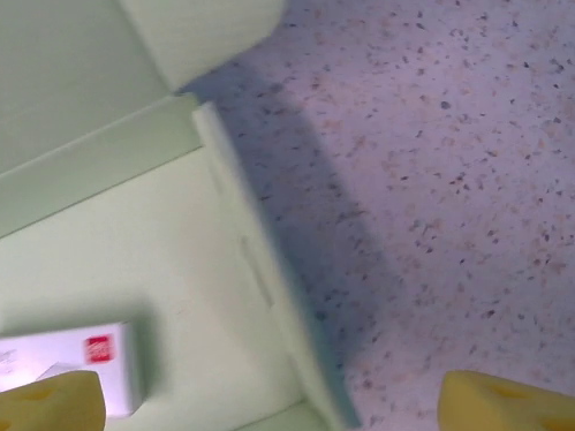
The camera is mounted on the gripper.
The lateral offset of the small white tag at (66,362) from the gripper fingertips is 0.066 m left.
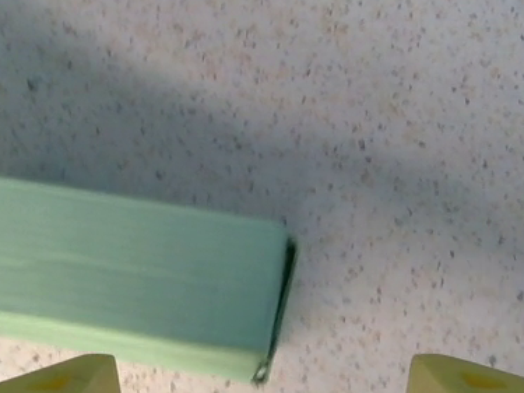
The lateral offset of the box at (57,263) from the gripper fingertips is 0.055 m left.
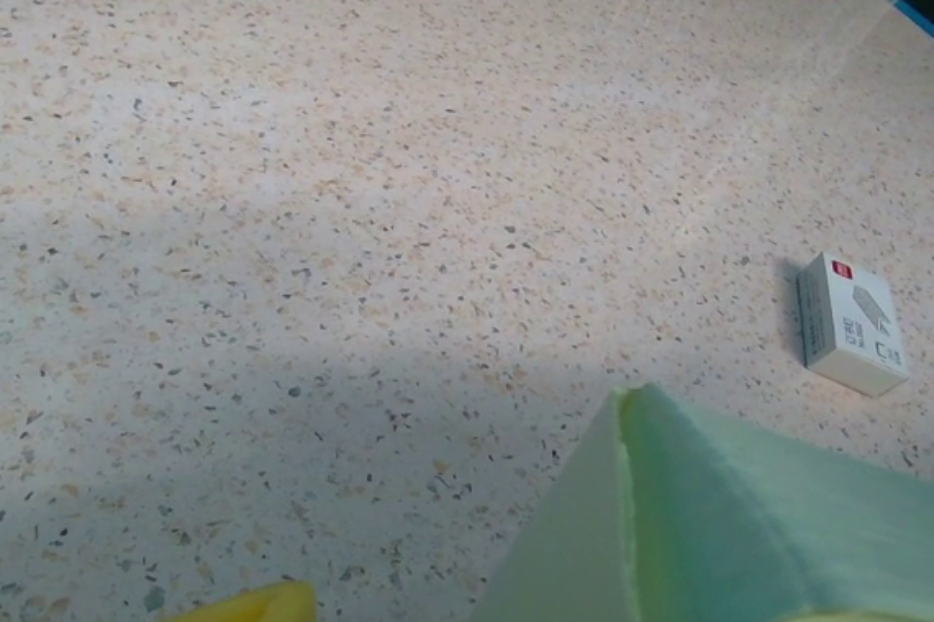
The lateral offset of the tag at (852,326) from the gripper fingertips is 0.162 m right.
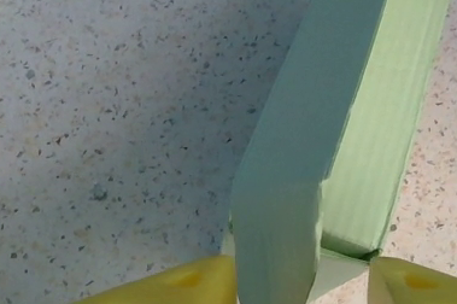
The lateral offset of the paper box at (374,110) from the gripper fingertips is 0.020 m right.
